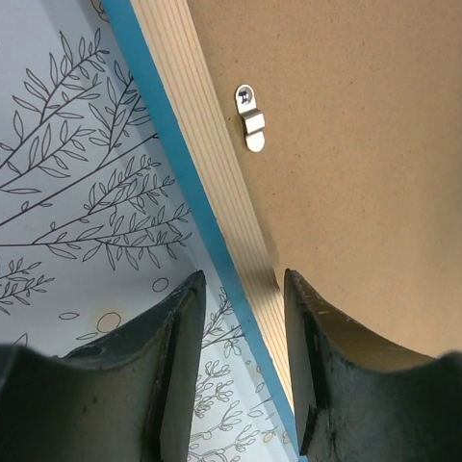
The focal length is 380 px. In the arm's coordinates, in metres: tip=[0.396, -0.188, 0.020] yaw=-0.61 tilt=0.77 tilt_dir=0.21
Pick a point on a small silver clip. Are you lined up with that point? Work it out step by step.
Small silver clip: at (249, 117)
Spot straight below the gripper: (242, 281)
Error right in the image ≈ 0.002 m
Error up in the image ≈ 0.062 m
Image right, in the arm's axes = (cos(yaw), sin(yaw)) = (cos(-0.61), sin(-0.61)) = (0.820, -0.573)
Image up, in the arm's axes = (-sin(yaw), cos(yaw)) = (0.573, 0.820)
Move = error right · image right + error up · image up = 0.002 · (0.820, -0.573) + 0.062 · (0.573, 0.820) = (0.037, 0.050) m
Target = tip + move = (0.396, -0.188) + (0.037, 0.050) = (0.433, -0.138) m
Length of the move = √(0.037² + 0.050²) = 0.062 m
Lined up (within 0.02 m)? 0.062 ≥ 0.02, so no
